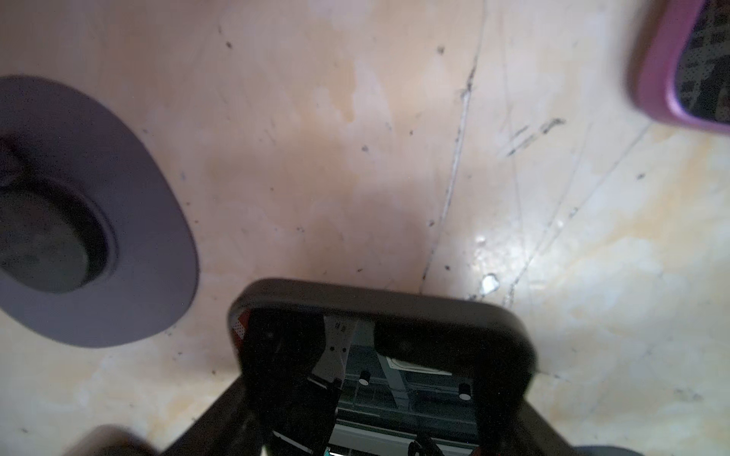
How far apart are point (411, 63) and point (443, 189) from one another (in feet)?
0.108

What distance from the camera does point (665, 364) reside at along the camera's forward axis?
94mm

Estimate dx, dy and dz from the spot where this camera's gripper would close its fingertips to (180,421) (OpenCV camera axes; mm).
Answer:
(-80, 27, 16)

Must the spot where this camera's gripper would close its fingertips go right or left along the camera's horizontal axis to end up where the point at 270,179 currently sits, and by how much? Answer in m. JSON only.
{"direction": "left", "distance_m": 0.029}

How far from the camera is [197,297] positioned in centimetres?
9.0

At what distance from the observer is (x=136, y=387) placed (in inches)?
4.10

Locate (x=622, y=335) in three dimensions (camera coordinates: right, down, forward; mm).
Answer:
(89, 36, 90)

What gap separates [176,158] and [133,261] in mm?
39

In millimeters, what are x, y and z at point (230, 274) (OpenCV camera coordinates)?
(-47, 15, 87)

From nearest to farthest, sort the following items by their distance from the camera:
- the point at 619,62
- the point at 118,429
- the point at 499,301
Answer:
the point at 619,62 < the point at 499,301 < the point at 118,429

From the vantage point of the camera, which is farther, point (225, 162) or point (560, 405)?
point (560, 405)

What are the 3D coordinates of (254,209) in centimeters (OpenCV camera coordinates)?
(-3.6, -0.5, 8.0)

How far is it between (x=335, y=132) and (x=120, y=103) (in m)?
0.060

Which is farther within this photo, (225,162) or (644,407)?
(644,407)

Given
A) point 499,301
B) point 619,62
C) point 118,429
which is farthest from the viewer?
point 118,429

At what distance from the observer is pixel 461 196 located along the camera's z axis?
77 mm

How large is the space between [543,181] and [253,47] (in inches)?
3.43

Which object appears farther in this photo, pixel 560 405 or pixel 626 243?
pixel 560 405

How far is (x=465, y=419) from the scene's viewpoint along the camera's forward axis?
0.095 metres

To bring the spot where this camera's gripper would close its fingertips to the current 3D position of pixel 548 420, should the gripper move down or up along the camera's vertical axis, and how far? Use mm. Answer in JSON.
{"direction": "down", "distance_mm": 22}

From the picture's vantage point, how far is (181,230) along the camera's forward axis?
0.082 metres

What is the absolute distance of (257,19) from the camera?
0.065 metres

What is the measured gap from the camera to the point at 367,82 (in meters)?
0.068

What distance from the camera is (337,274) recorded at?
0.086 metres

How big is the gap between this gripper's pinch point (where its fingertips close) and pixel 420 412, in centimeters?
2.4

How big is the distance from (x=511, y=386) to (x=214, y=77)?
11.5 centimetres

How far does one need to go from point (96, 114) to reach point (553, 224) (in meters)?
0.136
